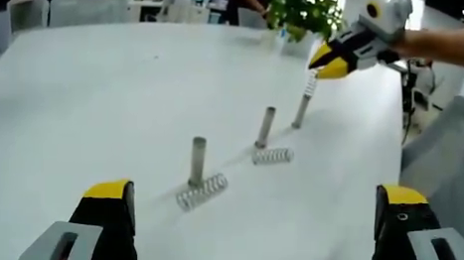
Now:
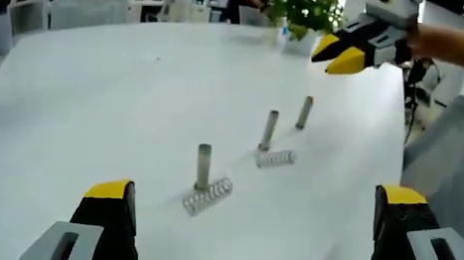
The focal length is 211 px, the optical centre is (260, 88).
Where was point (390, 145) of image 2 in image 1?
[388, 145]
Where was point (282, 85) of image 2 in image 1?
[280, 85]
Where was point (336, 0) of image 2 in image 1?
[335, 3]
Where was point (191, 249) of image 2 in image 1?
[184, 245]
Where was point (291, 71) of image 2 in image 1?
[289, 72]
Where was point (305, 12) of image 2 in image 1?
[304, 14]
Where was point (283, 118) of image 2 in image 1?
[280, 116]
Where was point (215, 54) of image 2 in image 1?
[213, 53]
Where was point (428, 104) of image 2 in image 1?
[426, 108]
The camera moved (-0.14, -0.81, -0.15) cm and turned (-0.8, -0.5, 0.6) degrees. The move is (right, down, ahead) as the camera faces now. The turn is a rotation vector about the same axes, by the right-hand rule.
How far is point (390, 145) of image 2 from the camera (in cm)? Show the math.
Same point in image 1: (388, 145)
Lens distortion: too large to triangulate
Depth by eye ~ 34.5 cm
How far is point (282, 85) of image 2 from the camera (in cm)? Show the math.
Same point in image 1: (280, 85)
Lens distortion: small
With the camera's turn undone = (280, 85) rotated by (0.8, 0.5, -0.6) degrees = (282, 82)
Shift in y = 82 - 85 = -3 px, too small to triangulate
Depth by eye ~ 51.8 cm
